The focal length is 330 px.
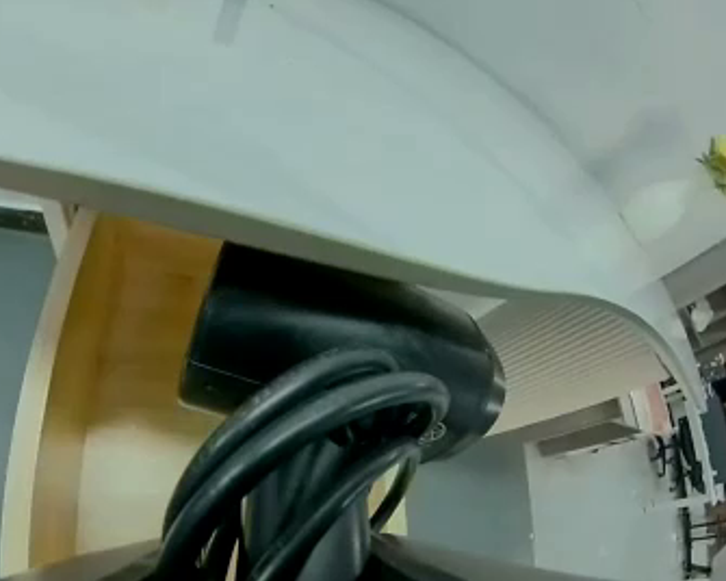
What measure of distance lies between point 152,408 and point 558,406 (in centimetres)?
74.8

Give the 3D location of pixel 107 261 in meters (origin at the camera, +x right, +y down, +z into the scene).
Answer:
(-0.196, -0.034, 0.212)

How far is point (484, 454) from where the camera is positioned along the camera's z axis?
4.046 ft

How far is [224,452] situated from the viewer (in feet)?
0.184

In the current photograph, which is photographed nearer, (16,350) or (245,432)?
(245,432)

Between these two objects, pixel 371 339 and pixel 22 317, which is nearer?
pixel 371 339

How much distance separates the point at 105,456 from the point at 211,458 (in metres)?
0.204

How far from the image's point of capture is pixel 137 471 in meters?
0.174

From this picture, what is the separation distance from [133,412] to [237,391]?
18.7 centimetres

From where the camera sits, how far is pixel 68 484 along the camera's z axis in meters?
0.122

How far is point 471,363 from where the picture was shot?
0.112 metres

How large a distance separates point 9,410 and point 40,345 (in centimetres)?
73.2

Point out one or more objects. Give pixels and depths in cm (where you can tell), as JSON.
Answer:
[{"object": "open wooden drawer", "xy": [105, 406], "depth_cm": 18.4}, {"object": "white table", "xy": [232, 83]}]

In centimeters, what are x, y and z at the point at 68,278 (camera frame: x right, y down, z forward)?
(-16.1, -1.7, 14.0)

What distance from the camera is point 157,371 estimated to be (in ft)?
0.725

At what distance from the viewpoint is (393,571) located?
0.195ft

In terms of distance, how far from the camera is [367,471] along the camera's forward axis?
2.73 inches

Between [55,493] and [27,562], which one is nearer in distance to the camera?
[27,562]
